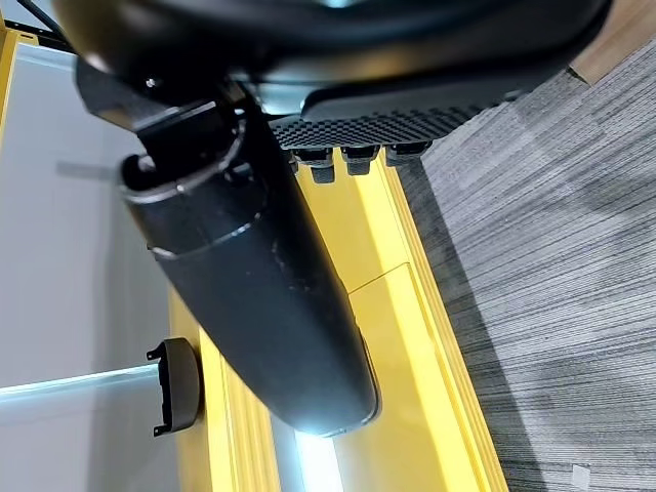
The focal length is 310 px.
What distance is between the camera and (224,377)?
0.375 m

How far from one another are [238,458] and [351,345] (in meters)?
0.359

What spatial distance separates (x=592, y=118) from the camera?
1.743 ft

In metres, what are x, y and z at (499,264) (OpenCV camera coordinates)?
(0.367, 0.020, 0.664)

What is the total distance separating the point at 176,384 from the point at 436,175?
72.3 cm

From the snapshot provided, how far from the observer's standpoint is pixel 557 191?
0.578 meters

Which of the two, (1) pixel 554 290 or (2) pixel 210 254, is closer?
(2) pixel 210 254

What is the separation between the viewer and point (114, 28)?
0.137 ft

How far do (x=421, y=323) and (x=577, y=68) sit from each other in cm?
49.6

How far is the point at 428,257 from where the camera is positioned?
81.0cm

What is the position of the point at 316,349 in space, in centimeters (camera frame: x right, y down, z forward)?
(-0.3, 2.1, 6.8)

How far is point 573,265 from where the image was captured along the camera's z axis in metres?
0.558

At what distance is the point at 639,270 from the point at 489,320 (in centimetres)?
26.8

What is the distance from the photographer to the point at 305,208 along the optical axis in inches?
2.53

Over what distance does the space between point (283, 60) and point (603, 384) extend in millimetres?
717

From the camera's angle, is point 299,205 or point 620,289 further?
point 620,289

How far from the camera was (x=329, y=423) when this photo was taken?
8.1cm

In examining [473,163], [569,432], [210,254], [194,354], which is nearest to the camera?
[210,254]

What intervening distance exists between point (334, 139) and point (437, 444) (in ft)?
2.135

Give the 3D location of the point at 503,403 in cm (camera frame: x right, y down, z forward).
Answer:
(37.3, 31.5, 65.7)

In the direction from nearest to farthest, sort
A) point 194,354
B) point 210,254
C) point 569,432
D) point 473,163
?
point 210,254 < point 194,354 < point 569,432 < point 473,163

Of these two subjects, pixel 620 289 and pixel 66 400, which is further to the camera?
pixel 66 400

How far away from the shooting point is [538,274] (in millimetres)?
605
